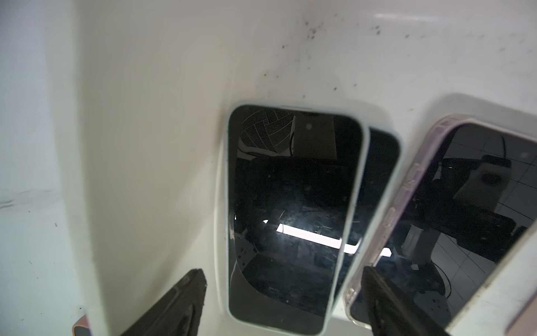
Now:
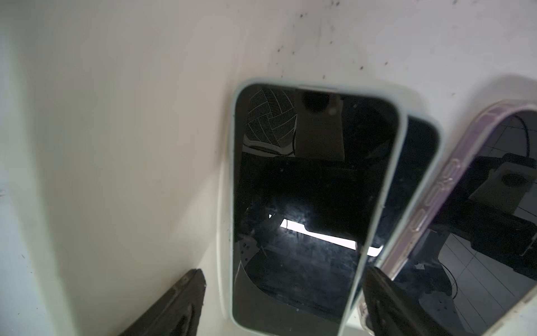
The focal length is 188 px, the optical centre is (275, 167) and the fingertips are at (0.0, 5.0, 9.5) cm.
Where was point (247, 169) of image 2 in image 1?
[241, 174]
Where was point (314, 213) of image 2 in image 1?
[298, 213]
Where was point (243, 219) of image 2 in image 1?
[236, 220]
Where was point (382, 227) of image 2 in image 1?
[358, 224]
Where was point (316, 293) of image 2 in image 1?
[302, 285]
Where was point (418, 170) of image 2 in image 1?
[386, 173]
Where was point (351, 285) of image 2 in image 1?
[332, 276]
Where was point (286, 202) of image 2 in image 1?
[274, 203]
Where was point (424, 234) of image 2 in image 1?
[402, 232]
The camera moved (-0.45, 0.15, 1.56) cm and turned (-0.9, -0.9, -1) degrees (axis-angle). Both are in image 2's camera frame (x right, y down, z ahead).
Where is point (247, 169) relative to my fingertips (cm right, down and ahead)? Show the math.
In image 1: (241, 174)
Lens distortion: small
Without the rotation = (241, 174) rotated by (0.9, 0.9, 1) degrees = (244, 170)
Parallax in x = 244 - 247 = -3 px, too small to triangulate
Depth by eye ≈ 9.3 cm
Right of the camera = (x - centre x) × depth / focal length = (247 - 275) × 9.3 / 188 = -1.4 cm
Down from the camera = (y - centre y) × depth / focal length = (169 - 167) × 9.3 / 188 = 0.1 cm
From the fingertips = (right, down, depth) - fingertips = (-1.4, 0.1, 9.3) - (0.0, 5.0, 9.5) = (-1.4, -4.9, -0.2) cm
Between the fingers? no
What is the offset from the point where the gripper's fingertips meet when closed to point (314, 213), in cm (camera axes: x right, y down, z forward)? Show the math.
In image 1: (298, 213)
Lens distortion: small
Without the rotation = (298, 213) rotated by (0.9, 0.9, 1) degrees = (300, 210)
Parallax in x = 300 - 314 = -14 px
Pixels from centre = 300 - 275 = 25 px
Depth = (focal length × move right - pixels from centre × move ahead) / parallax = (188 × (-0.45) - 25 × 1.56) / (-14) = (-84.6 - 39) / (-14) = -123.6 / (-14) = 8.8 cm
Right of the camera ≈ 1.8 cm
Down from the camera ≈ 2.0 cm
From the fingertips = (right, down, depth) - fingertips = (1.8, 2.0, 8.8) - (0.0, 5.0, 9.5) = (1.8, -3.0, -0.7) cm
Between the fingers? no
